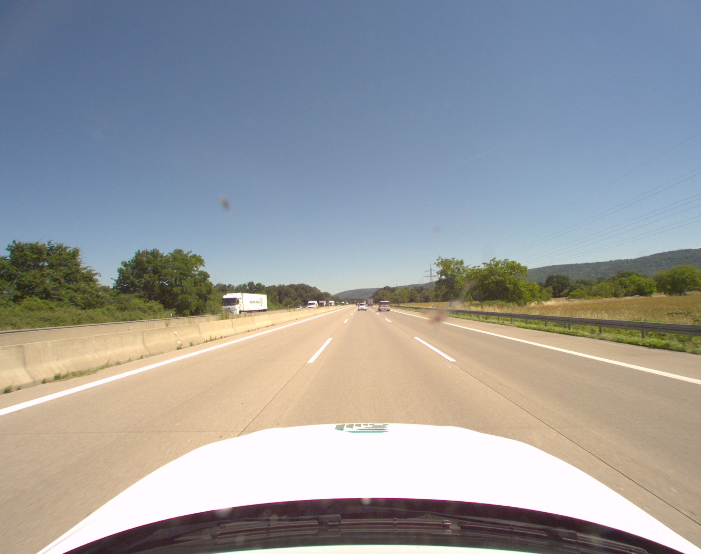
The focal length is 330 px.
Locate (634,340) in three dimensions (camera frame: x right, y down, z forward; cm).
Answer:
(963, 215, 1071)

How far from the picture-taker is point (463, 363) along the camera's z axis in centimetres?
778

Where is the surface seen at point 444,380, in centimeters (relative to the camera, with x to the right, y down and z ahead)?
(181, 197, 612)

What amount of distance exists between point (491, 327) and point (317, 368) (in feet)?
46.6

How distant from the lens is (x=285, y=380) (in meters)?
6.44

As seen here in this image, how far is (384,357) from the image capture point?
903 centimetres

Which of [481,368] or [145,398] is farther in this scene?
[481,368]

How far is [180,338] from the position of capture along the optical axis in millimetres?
12182

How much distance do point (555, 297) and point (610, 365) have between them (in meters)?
70.4

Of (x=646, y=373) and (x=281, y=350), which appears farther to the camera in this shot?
(x=281, y=350)

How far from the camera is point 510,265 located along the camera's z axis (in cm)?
5233

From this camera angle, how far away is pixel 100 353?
27.5 ft

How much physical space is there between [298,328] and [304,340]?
6.99 metres

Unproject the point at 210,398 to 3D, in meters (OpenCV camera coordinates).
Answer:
(-2.29, 1.97, 5.30)

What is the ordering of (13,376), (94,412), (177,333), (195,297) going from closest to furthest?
(94,412) < (13,376) < (177,333) < (195,297)

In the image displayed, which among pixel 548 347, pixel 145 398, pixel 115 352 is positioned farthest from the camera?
pixel 548 347

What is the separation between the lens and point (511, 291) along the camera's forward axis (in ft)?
170

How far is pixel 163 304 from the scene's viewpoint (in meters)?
64.6

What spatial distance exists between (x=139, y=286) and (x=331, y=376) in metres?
58.5

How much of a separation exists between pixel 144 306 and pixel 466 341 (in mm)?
52977

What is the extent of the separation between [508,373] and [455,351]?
305 cm

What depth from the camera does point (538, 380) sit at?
5.86 meters

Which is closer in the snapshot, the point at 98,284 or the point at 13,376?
the point at 13,376
